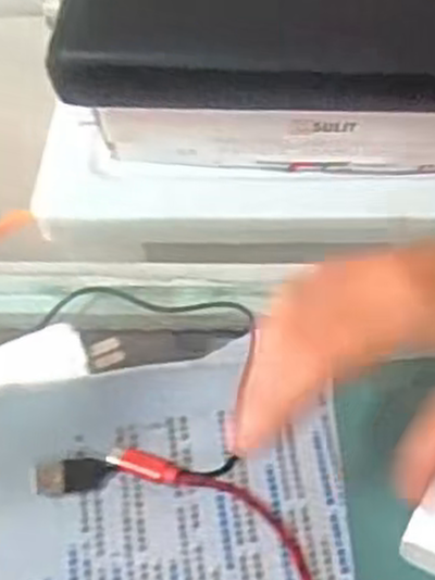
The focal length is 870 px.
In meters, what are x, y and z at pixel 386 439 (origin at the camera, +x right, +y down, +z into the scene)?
(0.073, 0.064, 0.372)

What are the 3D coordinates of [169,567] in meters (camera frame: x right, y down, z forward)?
(-0.019, 0.115, 0.376)

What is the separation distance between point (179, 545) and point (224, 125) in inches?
9.29

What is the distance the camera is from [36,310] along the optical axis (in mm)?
466

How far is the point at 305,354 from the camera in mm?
296

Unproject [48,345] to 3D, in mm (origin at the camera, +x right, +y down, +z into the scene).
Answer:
(-76, 25, 412)

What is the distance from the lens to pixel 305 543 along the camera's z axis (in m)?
0.374

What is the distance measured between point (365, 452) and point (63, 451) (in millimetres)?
131

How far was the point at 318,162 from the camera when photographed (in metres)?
0.519

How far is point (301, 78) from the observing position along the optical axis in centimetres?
46.3

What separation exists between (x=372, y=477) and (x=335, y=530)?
2.8 cm

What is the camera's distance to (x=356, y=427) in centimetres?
37.3

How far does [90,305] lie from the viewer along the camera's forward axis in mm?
460

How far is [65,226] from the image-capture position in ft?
1.735

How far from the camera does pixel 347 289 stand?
1.019 feet

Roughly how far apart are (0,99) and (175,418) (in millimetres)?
849

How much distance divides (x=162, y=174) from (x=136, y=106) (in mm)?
60
